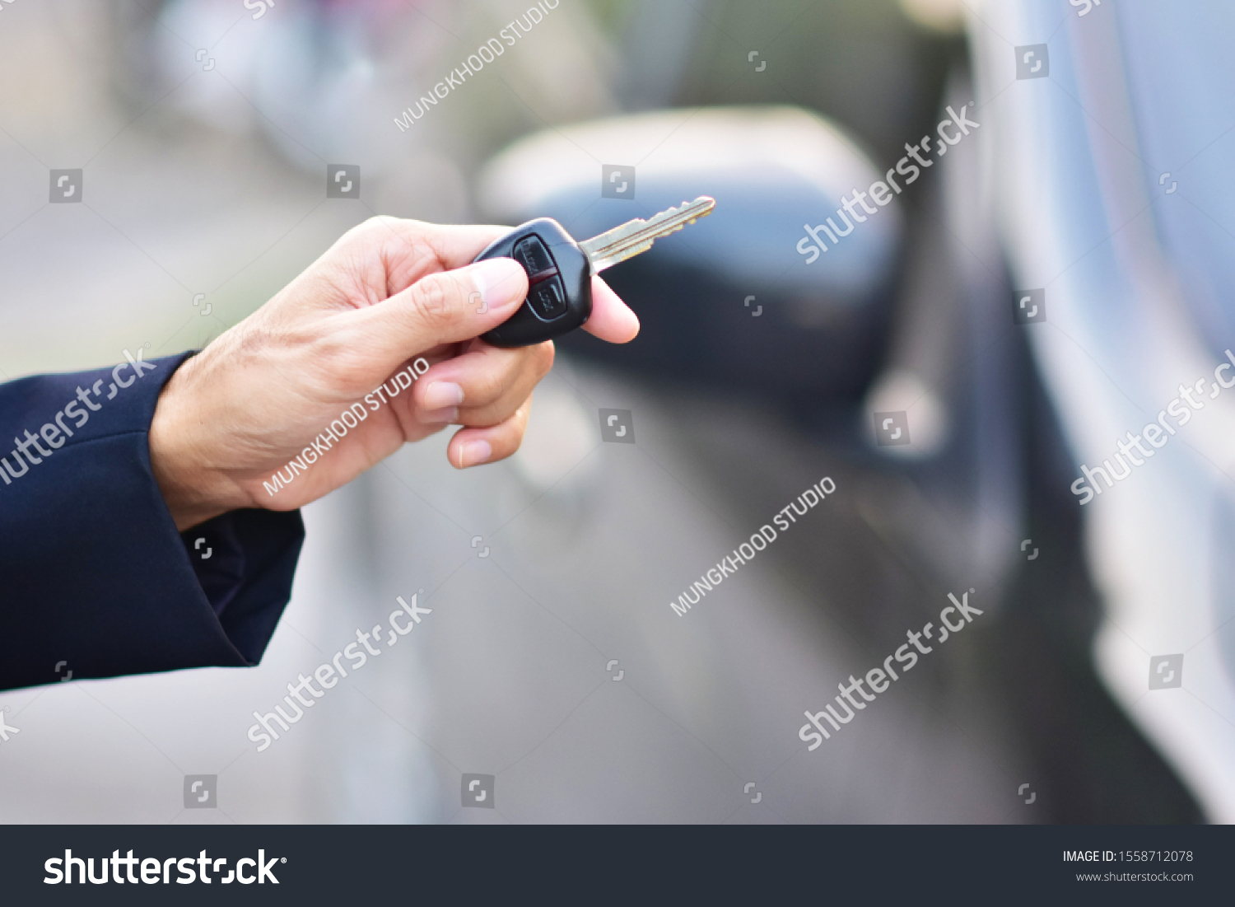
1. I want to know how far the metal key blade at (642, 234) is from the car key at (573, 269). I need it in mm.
25 millimetres
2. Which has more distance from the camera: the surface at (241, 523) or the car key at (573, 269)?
the surface at (241, 523)
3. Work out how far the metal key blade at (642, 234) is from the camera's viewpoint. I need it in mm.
288 millimetres
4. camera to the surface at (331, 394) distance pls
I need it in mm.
284 millimetres
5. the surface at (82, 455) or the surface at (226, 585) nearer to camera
the surface at (82, 455)
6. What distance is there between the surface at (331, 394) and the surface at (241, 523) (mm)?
69 millimetres
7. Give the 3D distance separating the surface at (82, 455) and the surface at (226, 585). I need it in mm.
62 millimetres
